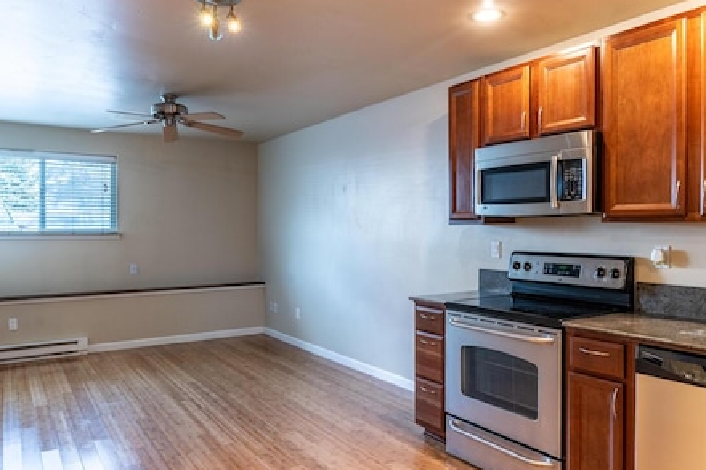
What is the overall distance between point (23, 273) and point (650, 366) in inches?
227

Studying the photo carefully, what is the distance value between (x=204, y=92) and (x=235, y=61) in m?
0.85

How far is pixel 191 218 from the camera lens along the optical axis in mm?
6487

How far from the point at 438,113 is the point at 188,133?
328cm

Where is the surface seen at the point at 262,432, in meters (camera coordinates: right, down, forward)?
(-0.62, 1.34, 3.49)

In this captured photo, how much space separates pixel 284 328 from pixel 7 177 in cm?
346

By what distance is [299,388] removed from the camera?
4.42 meters

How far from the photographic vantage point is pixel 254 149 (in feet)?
22.7

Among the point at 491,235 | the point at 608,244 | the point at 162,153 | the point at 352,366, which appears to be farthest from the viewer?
the point at 162,153

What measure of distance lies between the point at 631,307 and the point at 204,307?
4.87 m

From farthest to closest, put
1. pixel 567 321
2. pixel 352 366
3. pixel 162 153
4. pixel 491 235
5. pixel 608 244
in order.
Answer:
pixel 162 153 > pixel 352 366 > pixel 491 235 > pixel 608 244 > pixel 567 321

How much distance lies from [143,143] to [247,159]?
134 cm

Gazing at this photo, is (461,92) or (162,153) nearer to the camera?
(461,92)

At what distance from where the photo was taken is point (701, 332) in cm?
232

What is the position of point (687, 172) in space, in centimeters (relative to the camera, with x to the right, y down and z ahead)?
(153, -29, 246)

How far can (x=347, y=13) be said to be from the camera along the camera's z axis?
2.77 meters

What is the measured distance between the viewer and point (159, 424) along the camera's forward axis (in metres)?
3.61

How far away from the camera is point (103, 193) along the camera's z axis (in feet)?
19.4

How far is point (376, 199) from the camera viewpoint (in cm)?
479

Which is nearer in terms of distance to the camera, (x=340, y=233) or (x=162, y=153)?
(x=340, y=233)

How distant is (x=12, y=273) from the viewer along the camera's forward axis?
5.38 meters

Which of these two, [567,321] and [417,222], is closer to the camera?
[567,321]

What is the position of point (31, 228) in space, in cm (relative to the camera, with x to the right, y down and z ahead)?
(-349, -7, 549)
